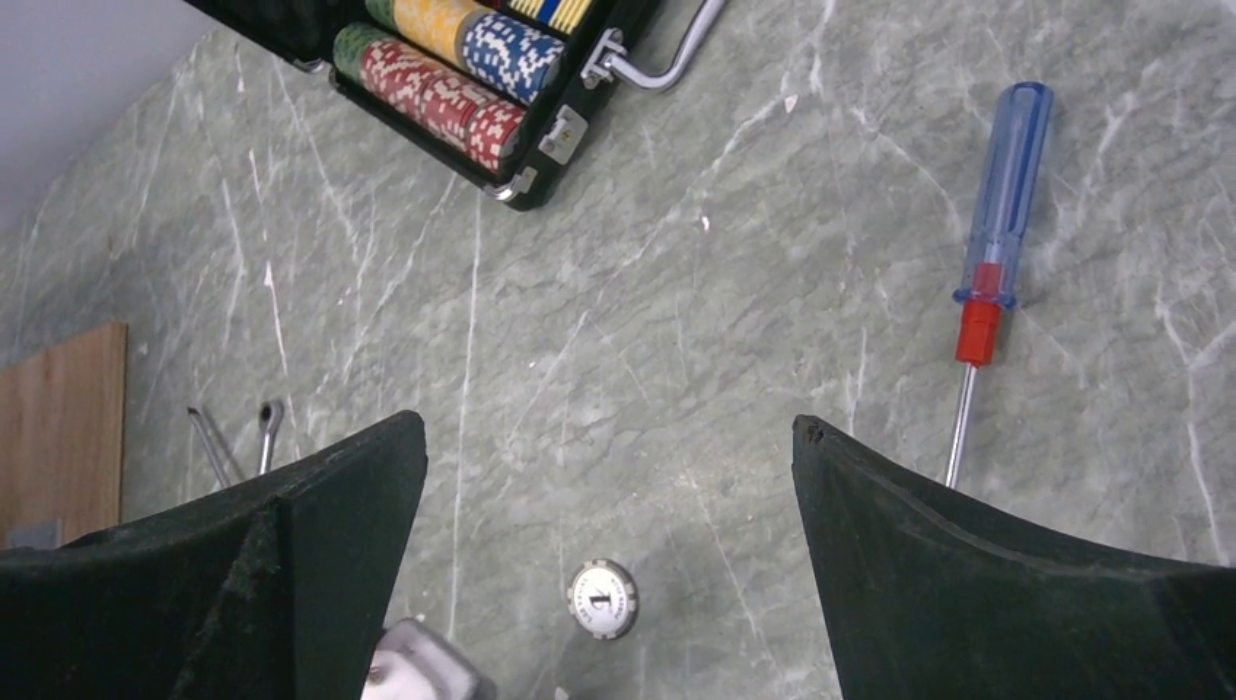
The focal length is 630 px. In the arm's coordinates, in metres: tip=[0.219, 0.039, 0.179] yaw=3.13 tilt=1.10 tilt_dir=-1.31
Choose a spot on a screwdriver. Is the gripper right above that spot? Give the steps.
Screwdriver: pixel (984, 298)
Going straight down, the gripper lands at: (788, 439)
Error right in the picture: about 0.086 m
Error up in the picture: about 0.056 m
Picture right, in the arm's axes = (cos(yaw), sin(yaw)) = (cos(3.13), sin(3.13)) = (-1.000, 0.012)
Picture up, in the arm's axes = (-sin(yaw), cos(yaw)) = (-0.012, -1.000)
Move = error right * picture right + error up * picture up = 0.086 * (-1.000, 0.012) + 0.056 * (-0.012, -1.000) = (-0.087, -0.055) m
Target = tip + move = (0.219, 0.039) + (-0.087, -0.055) = (0.132, -0.016) m
Length of the move = sqrt((-0.087)^2 + (-0.055)^2) = 0.103 m
Lined up (within 0.02 m)? 0.103 >= 0.02, so no
